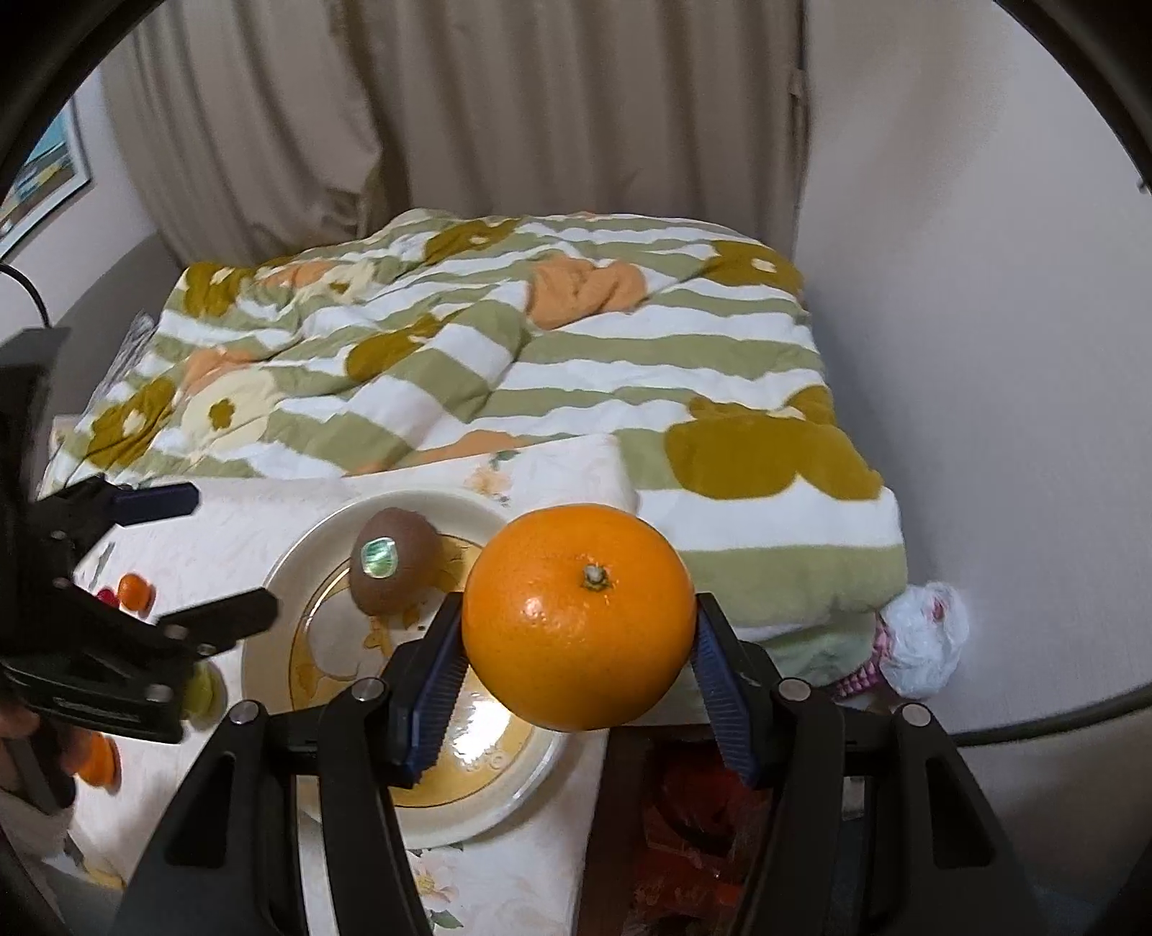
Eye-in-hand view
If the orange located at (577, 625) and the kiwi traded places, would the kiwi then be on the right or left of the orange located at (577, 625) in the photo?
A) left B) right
B)
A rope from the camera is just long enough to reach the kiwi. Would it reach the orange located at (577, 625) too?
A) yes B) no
A)
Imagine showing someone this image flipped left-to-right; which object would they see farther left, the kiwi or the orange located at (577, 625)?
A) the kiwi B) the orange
B)
